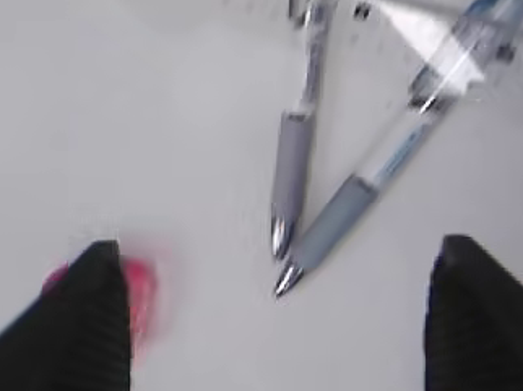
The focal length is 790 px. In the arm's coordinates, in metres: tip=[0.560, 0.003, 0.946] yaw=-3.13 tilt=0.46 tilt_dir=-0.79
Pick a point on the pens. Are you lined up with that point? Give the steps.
Pens: pixel (307, 94)
Spot straight below the gripper: (417, 123)
Gap right in the picture ≈ -0.038 m
Gap up in the picture ≈ 0.009 m
Picture right, in the arm's axes = (cos(yaw), sin(yaw)) = (cos(-3.13), sin(-3.13)) = (-1.000, -0.012)
Picture up, in the arm's axes = (-sin(yaw), cos(yaw)) = (0.012, -1.000)
Move = gap right × picture right + gap up × picture up = -0.038 × (-1.000, -0.012) + 0.009 × (0.012, -1.000) = (0.038, -0.009) m
Goal = tip + move = (0.560, 0.003) + (0.038, -0.009) = (0.598, -0.006) m
Length of the move = √(0.038² + (-0.009)²) = 0.039 m
Lined up (within 0.02 m)? 0.039 ≥ 0.02, so no
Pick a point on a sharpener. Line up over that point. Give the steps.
Sharpener: pixel (142, 296)
Spot straight below the gripper: (417, 123)
Gap right in the picture ≈ -0.102 m
Gap up in the picture ≈ -0.069 m
Picture right, in the arm's axes = (cos(yaw), sin(yaw)) = (cos(-3.13), sin(-3.13)) = (-1.000, -0.012)
Picture up, in the arm's axes = (-sin(yaw), cos(yaw)) = (0.012, -1.000)
Move = gap right × picture right + gap up × picture up = -0.102 × (-1.000, -0.012) + (-0.069) × (0.012, -1.000) = (0.101, 0.070) m
Goal = tip + move = (0.560, 0.003) + (0.101, 0.070) = (0.661, 0.073) m
Length of the move = √(0.101² + 0.070²) = 0.123 m
Already lined up (within 0.02 m)? 0.123 ≥ 0.02, so no
